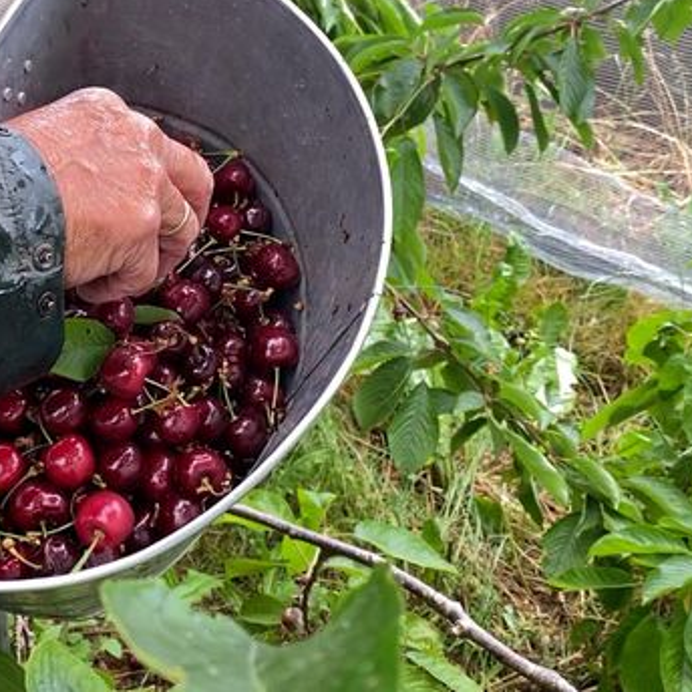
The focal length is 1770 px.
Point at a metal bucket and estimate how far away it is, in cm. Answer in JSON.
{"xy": [228, 97], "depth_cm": 91.0}
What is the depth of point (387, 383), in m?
0.969
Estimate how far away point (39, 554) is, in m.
0.791
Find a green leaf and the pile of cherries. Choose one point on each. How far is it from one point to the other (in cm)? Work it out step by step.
Green leaf: pixel (401, 546), depth: about 87.4 cm
Pile of cherries: pixel (107, 423), depth: about 82.3 cm
Offset in the image plane: about 15.7 cm
Depth offset = 87.4 - 82.3 = 5.1 cm
Total distance = sqrt(offset in the image plane^2 + depth offset^2) = sqrt(15.7^2 + 5.1^2) = 16.5 cm
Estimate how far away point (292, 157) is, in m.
0.882
